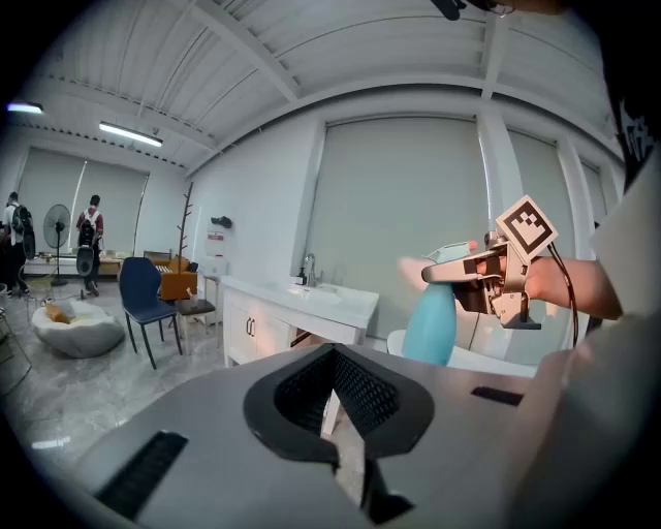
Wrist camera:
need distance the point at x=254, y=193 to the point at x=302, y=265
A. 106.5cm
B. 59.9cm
A.
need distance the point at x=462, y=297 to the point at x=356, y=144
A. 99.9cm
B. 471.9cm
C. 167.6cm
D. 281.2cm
C.
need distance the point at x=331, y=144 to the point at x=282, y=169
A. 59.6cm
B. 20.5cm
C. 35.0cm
A.
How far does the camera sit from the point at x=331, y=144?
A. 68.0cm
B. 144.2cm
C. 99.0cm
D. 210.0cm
B.
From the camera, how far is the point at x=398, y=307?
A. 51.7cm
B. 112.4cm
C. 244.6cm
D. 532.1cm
B.
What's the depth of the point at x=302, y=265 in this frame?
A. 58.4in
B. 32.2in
A.
